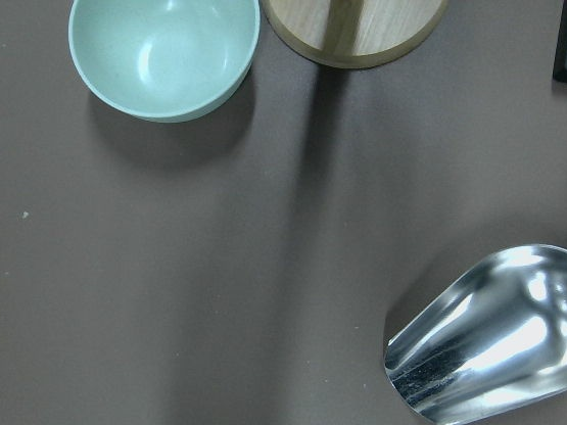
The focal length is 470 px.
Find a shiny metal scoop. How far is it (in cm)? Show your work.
Position in the image: (490, 338)
Opposite edges: (471, 268), (517, 407)
Size in pixels = √((517 - 471)² + (407 - 268)²) = 146 px
Real size ≈ 9.7 cm
Distance from the camera = focal length · real size / size in pixels = 470 · 9.7 / 146 = 31.2 cm
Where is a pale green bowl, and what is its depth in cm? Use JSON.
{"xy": [163, 51], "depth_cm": 37.2}
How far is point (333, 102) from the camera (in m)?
0.365
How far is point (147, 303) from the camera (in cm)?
36.2
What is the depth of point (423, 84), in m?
0.359
